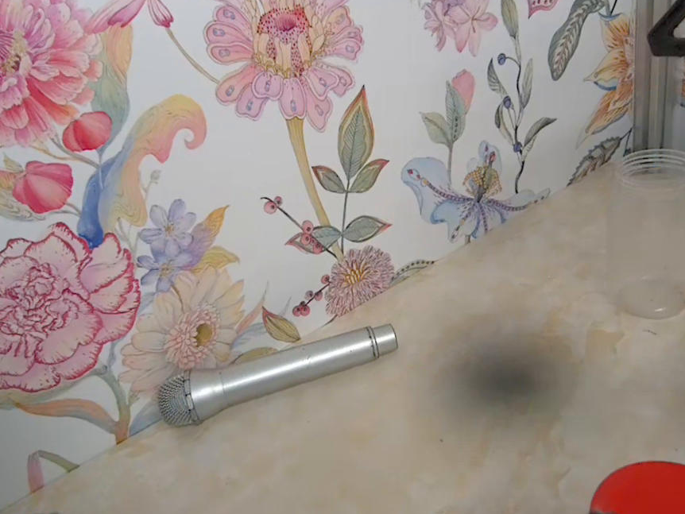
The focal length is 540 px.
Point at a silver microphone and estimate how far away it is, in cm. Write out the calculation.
Pixel: (195, 393)
Edges: (159, 409), (390, 325)
Size in the image = sqrt((390 - 159)**2 + (409 - 325)**2) = 246 px
Actual size ~ 22.8 cm
Depth = focal length * actual size / size in the image = 540 * 22.8 / 246 = 50.0 cm
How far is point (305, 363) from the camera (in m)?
0.508
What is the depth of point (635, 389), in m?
0.426
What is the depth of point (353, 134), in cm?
54.0
